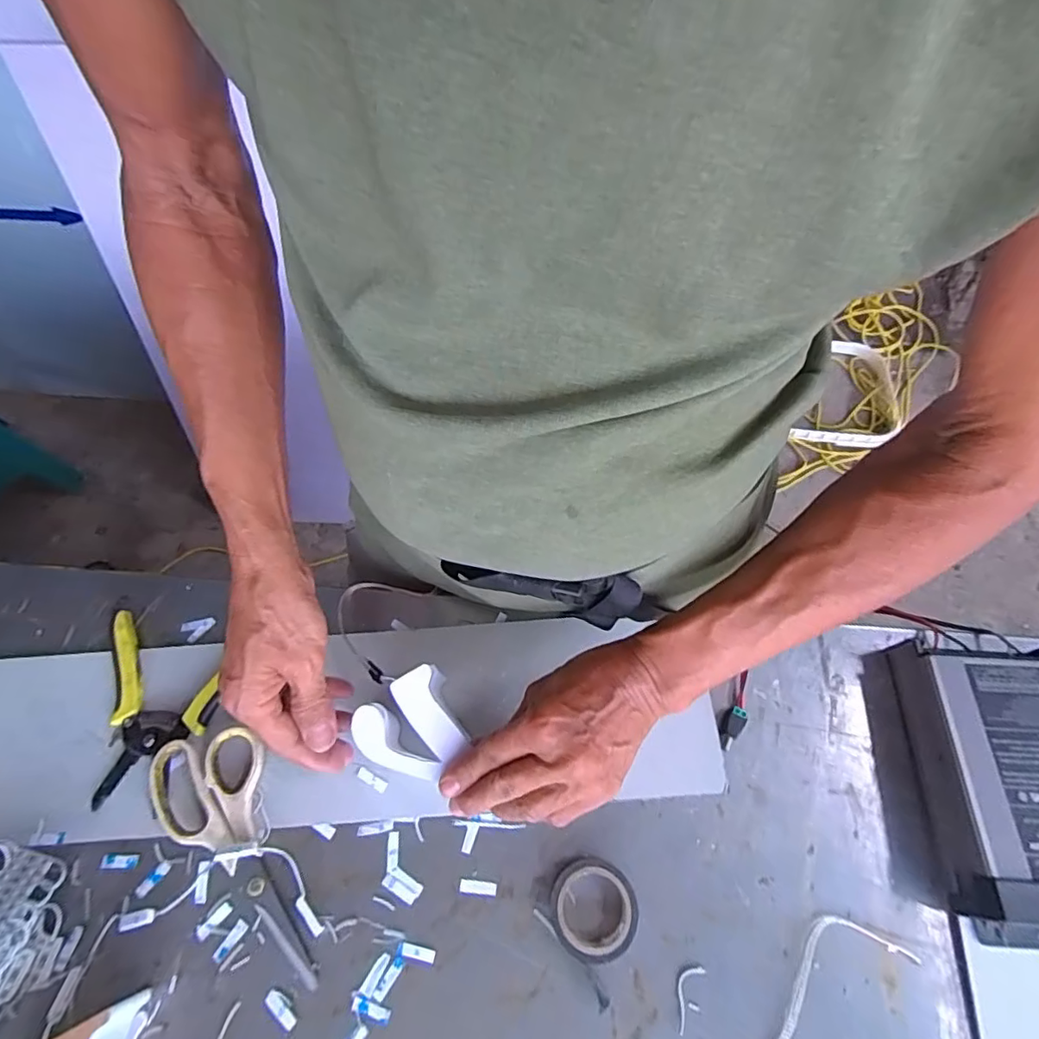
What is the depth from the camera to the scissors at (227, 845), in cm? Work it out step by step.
Edge pixels: (244, 729), (305, 987)
Real span across the line of sight ≈ 18.4 cm
Apparent span = sqrt((305 - 244)^2 + (987 - 729)^2) = 265 px
Focal length ≈ 560 px
Distance = focal length * real span / apparent span = 560 * 18.4 / 265 = 38.9 cm
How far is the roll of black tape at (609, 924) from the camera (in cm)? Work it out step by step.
Edge pixels: (594, 857), (594, 964)
Real span across the line of sight ≈ 7.2 cm
Apparent span = 964 - 857 = 107 px
Distance = focal length * real span / apparent span = 560 * 7.2 / 107 = 37.7 cm
